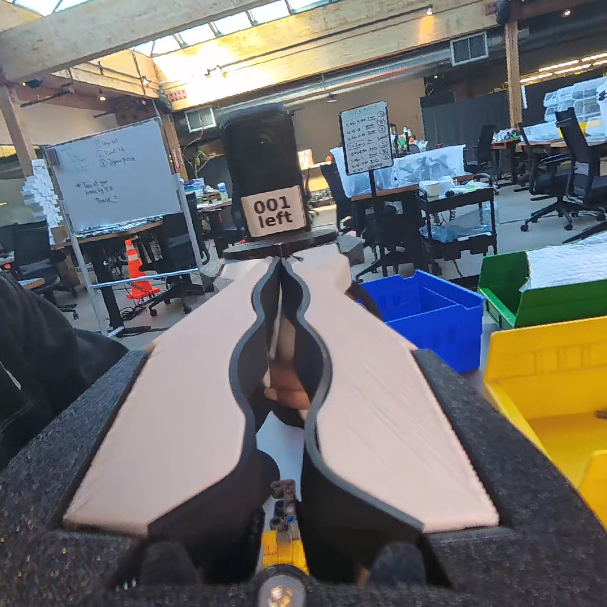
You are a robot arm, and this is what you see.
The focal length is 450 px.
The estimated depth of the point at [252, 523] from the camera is 26.5 cm.
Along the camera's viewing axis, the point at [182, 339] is 9.7 cm out.
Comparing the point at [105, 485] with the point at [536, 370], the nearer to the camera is the point at [105, 485].
